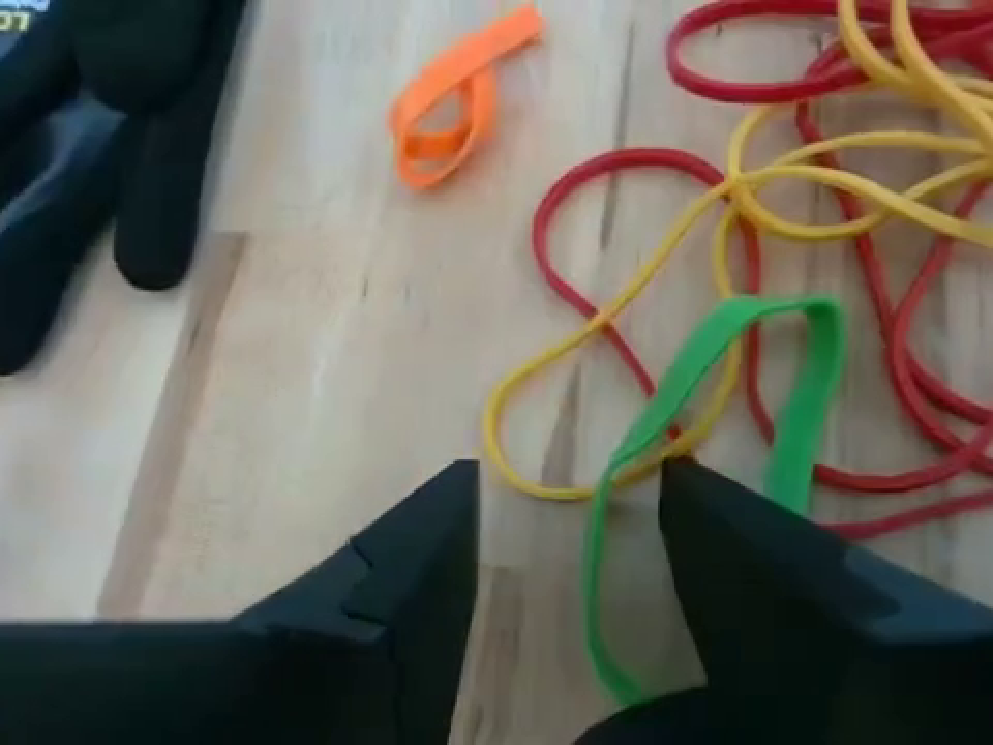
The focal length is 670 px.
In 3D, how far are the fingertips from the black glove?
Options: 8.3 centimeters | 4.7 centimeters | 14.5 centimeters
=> 14.5 centimeters
